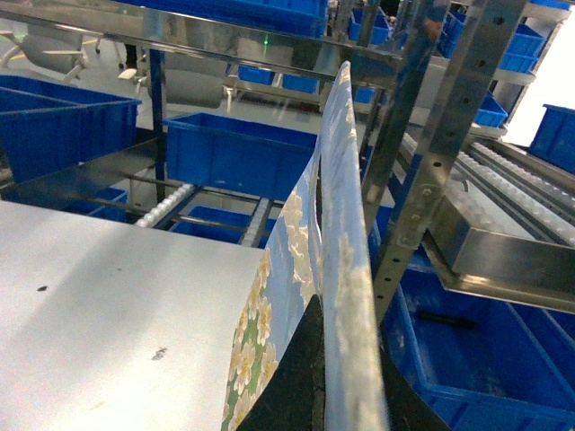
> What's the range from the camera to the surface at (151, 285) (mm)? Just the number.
528
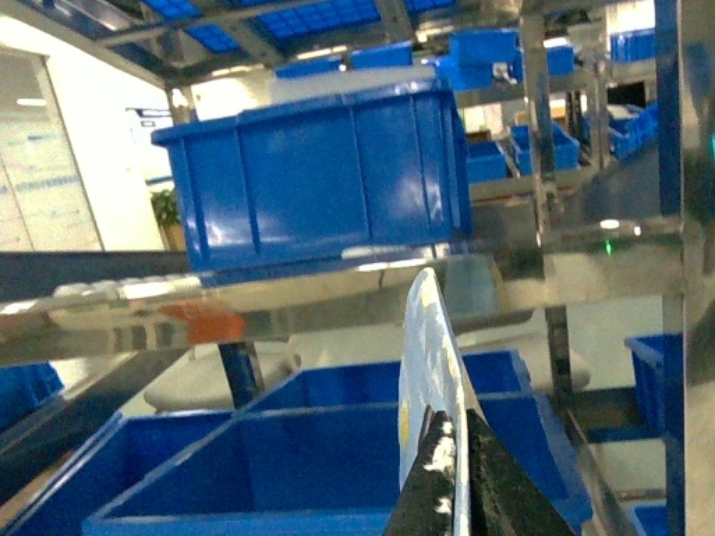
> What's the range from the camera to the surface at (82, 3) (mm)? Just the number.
857
